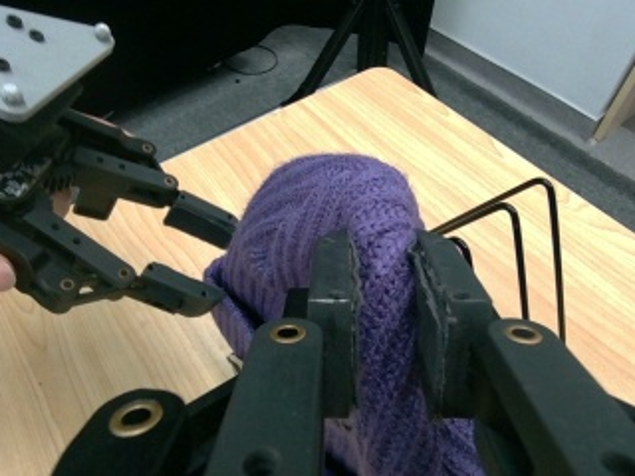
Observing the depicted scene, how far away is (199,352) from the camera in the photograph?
339 millimetres

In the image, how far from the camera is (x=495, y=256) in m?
0.38

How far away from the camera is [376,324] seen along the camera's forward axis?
0.297ft

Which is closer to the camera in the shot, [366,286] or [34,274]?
[366,286]

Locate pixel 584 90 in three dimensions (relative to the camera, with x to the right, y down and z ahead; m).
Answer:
(0.807, -0.447, 1.247)

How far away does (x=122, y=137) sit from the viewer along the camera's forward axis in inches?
8.93

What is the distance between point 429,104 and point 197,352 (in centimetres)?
37.8

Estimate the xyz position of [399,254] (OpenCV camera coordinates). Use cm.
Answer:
(1.9, 0.4, 9.9)

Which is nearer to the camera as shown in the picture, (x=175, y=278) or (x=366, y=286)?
(x=366, y=286)

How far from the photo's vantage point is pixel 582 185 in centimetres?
119.6

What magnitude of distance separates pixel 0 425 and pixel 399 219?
1.120 ft

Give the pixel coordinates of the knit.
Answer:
(322, 213)

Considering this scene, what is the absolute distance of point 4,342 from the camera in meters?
0.35

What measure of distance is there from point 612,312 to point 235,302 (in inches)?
12.35

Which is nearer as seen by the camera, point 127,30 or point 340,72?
point 127,30

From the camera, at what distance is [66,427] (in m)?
0.31

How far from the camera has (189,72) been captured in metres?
1.52

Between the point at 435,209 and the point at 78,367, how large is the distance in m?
0.33
